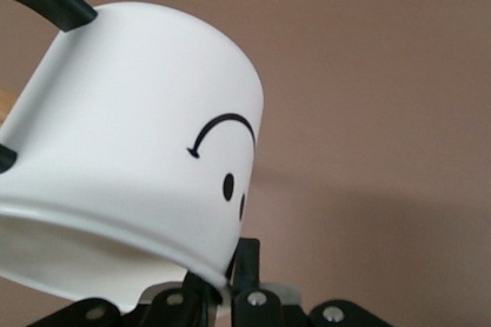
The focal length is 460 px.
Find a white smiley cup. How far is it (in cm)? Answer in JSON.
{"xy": [106, 188], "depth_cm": 11.6}
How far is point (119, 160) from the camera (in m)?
0.121
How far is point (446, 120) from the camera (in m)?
0.433
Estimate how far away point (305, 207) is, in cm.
43.7
